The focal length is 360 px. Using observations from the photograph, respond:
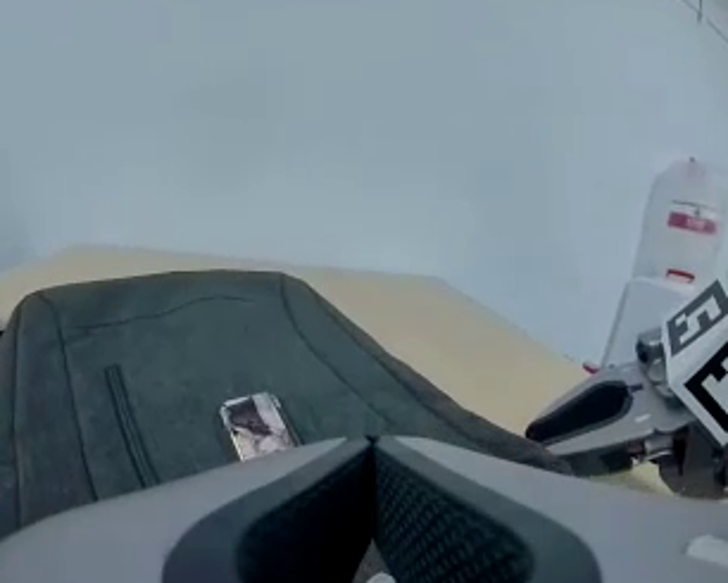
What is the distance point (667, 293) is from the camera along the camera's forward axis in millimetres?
1048

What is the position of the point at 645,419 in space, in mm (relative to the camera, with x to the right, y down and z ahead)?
(190, 89, 200)

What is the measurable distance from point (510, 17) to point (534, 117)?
31.1 centimetres

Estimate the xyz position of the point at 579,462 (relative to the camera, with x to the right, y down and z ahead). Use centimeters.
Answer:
(15.6, 12.7, 22.7)

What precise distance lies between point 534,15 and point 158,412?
1.298 meters

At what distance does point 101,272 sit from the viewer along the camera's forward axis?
596 mm

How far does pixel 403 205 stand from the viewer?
0.948 meters

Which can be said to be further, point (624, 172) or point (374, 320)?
point (624, 172)

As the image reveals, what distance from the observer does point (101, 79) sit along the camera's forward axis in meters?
0.675

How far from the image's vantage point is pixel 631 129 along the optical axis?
1047mm

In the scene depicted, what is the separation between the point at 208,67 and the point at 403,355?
79.8 centimetres

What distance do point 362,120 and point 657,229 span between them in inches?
45.16

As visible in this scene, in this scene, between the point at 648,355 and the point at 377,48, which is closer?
the point at 648,355

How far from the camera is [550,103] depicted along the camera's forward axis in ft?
3.124

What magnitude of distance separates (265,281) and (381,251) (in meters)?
0.613

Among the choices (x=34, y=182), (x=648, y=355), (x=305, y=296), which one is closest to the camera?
(x=648, y=355)

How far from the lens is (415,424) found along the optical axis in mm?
280

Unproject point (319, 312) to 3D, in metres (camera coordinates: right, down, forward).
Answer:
(-0.048, 0.024, 0.389)

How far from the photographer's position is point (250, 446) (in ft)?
0.700

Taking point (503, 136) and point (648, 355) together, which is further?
point (503, 136)

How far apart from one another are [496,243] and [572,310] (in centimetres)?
44.4

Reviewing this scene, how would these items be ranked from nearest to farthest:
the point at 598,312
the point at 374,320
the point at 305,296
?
the point at 305,296
the point at 374,320
the point at 598,312

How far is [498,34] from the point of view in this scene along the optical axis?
0.854m
